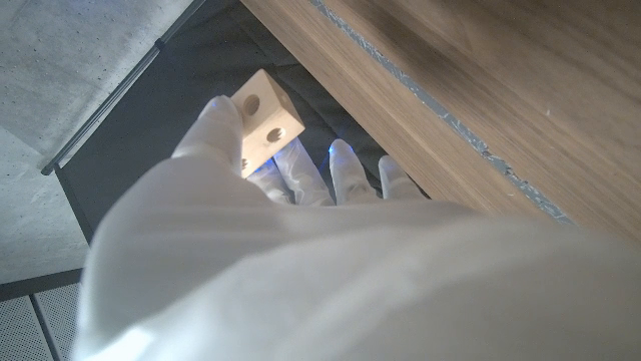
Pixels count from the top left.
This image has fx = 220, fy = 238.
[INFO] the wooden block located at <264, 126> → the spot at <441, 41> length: 146 millimetres
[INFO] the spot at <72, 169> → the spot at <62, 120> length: 150 millimetres
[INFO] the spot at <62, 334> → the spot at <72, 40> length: 1222 millimetres
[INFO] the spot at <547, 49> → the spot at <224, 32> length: 746 millimetres
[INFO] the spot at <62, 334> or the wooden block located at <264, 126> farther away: the spot at <62, 334>
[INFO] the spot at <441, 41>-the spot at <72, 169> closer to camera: the spot at <441, 41>
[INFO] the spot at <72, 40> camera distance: 615 millimetres
